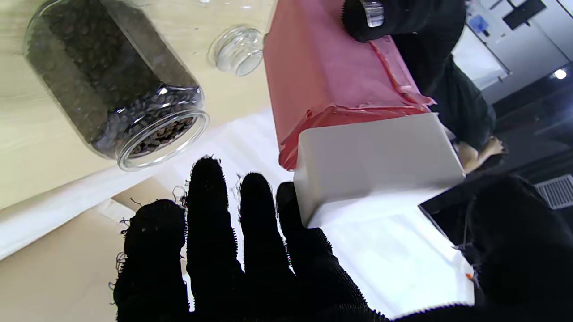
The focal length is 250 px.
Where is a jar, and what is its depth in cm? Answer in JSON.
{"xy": [124, 88], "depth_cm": 19.3}
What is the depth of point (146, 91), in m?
0.198
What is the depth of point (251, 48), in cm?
41.6
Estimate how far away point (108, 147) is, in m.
0.208
